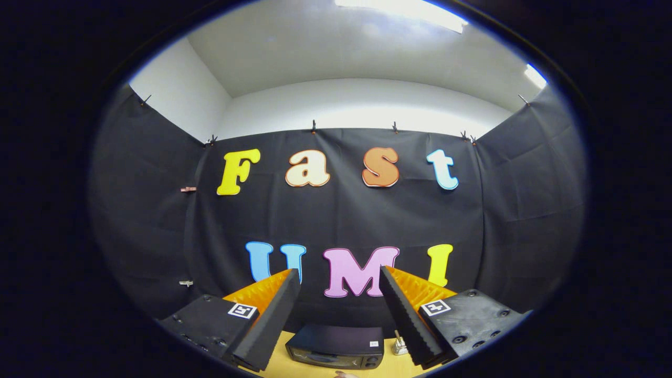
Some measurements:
- nearest pick (the surface at (420, 151), the surface at (300, 92)): surface at (420, 151)
- nearest pick (the surface at (321, 160), the surface at (419, 246)): surface at (419, 246)
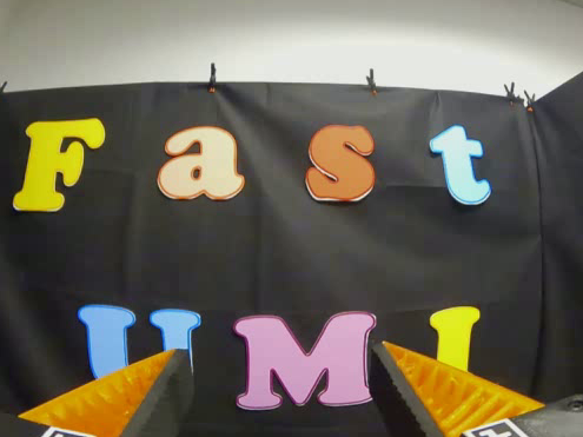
- nearest pick (the surface at (478, 47), the surface at (31, 108)): surface at (31, 108)
- nearest pick (the surface at (39, 2), the surface at (143, 147)): surface at (143, 147)
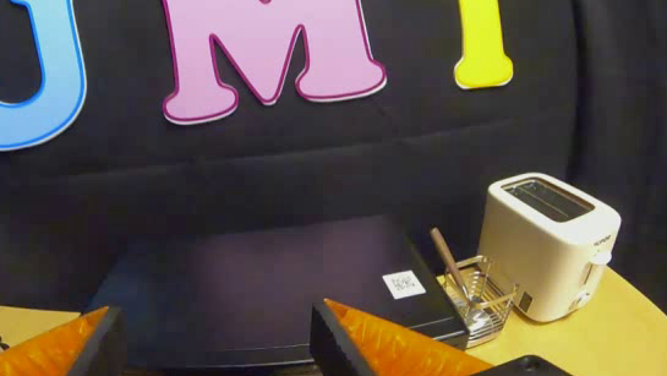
- nearest pick (the surface at (482, 167), the surface at (136, 27)): surface at (136, 27)
- nearest pick (the surface at (351, 70), the surface at (415, 191)): surface at (351, 70)
